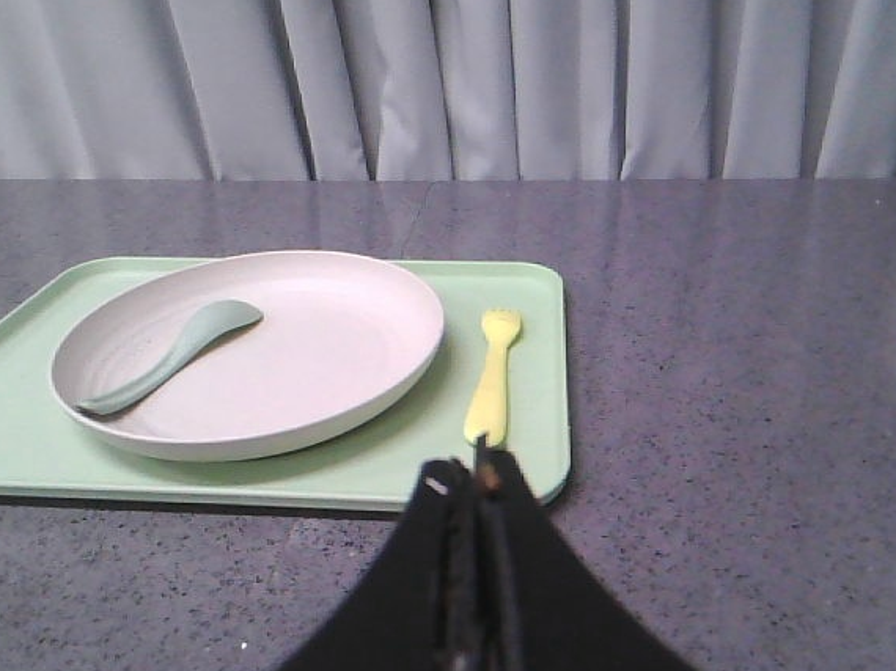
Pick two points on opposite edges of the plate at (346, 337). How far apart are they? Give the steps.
Real size ≈ 21.4 cm
Edge pixels: (53, 389), (443, 324)
Size in the image = √((443 - 53)² + (389 - 324)²) = 395 px
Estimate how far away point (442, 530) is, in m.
0.090
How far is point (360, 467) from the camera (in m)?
0.386
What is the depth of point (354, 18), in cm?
74.8
